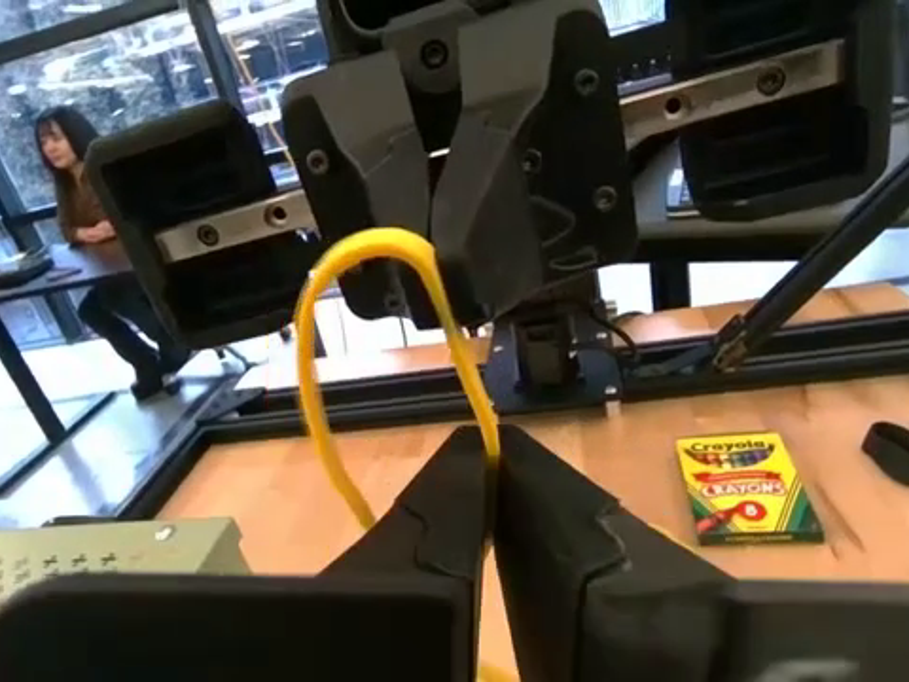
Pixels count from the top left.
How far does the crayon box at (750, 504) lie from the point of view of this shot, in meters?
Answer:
The distance between the lens and the crayon box at (750, 504) is 0.396 m.
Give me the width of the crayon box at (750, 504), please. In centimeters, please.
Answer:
The crayon box at (750, 504) has a width of 7.2 cm.
